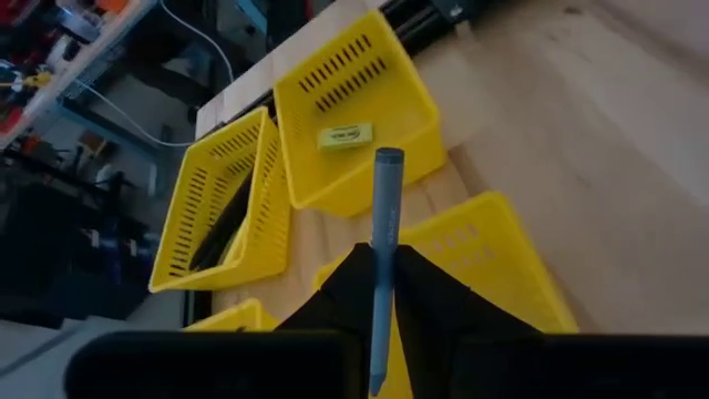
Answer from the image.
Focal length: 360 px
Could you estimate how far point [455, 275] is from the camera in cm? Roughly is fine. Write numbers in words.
Twenty-two centimetres.
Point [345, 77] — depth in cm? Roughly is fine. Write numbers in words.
Thirty-three centimetres.
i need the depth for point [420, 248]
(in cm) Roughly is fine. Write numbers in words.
Twenty centimetres.
